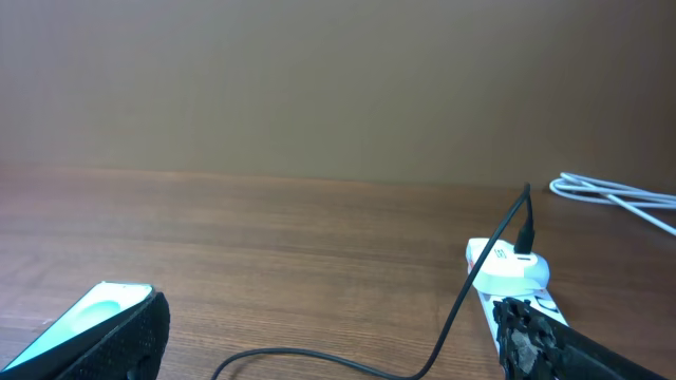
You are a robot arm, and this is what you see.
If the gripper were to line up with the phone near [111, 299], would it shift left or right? left
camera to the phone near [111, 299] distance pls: approximately 349 mm
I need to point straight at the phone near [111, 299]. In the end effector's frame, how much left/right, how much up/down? 230 mm left and 176 mm down
